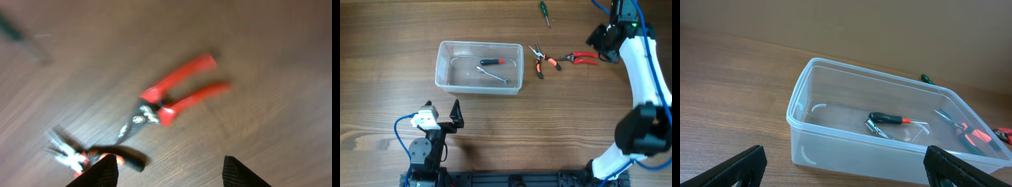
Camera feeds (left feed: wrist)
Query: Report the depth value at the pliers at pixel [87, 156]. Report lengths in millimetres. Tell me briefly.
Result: The camera is 287 millimetres from the pliers at pixel [87, 156].
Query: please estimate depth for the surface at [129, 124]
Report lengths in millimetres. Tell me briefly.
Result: Roughly 268 millimetres.
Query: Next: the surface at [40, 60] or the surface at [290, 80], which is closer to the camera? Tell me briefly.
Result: That would be the surface at [290, 80].
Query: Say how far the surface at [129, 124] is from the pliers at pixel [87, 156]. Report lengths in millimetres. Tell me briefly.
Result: roughly 88 millimetres
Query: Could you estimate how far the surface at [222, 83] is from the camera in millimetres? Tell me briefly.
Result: It's roughly 235 millimetres from the lens.
